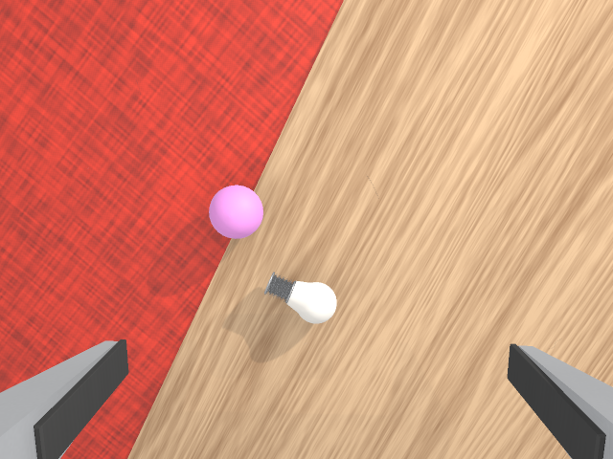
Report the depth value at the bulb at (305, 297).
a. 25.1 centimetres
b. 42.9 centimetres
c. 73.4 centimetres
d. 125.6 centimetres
a.
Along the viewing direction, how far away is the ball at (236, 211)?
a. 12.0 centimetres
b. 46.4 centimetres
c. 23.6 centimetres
c.
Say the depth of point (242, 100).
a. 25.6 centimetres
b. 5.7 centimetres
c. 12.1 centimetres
a.
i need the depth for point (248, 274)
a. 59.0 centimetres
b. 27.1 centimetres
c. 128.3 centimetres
b.
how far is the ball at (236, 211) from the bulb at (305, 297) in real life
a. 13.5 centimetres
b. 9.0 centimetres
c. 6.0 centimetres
c.
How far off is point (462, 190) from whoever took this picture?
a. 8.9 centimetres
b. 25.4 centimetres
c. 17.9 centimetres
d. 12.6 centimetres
b.
